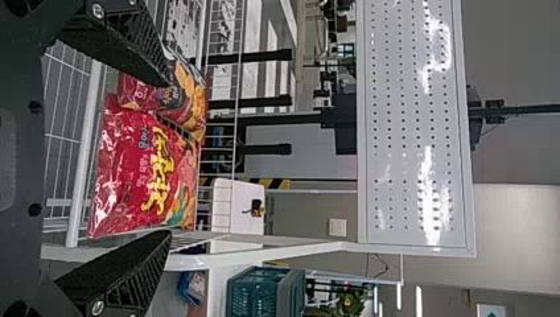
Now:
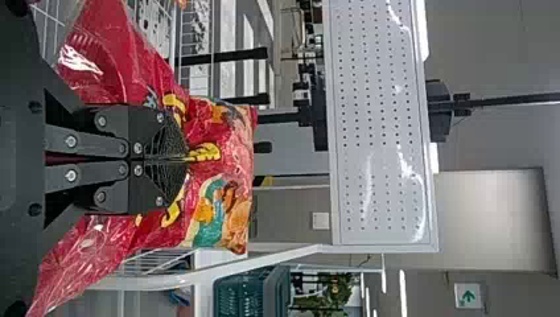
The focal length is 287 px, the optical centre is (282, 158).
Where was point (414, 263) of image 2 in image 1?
[434, 279]
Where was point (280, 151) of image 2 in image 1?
[299, 154]
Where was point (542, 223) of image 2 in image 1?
out of view
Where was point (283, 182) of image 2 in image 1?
[300, 186]
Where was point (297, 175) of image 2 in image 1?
[316, 179]
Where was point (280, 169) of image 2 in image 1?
[298, 173]
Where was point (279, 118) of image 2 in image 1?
[300, 119]
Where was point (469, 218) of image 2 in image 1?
[497, 234]
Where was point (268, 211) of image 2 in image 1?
[284, 215]
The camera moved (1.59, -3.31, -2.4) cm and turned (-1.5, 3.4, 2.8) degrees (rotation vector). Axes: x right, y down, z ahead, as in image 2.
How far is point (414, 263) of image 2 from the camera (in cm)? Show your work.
In image 1: (434, 279)
Lens distortion: small
Without the rotation = (434, 279) rotated by (1.5, -3.4, -2.8) degrees = (417, 260)
Shift in x = 417 − 414 = 3 px, too small to triangulate
Estimated depth ≈ 189.6 cm
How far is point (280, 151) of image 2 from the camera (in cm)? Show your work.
In image 1: (299, 154)
Lens distortion: small
Without the rotation = (299, 154) rotated by (1.5, -3.4, -2.8) degrees = (282, 146)
Shift in y = 146 − 151 = -5 px, too small to triangulate
Estimated depth ≈ 225.2 cm
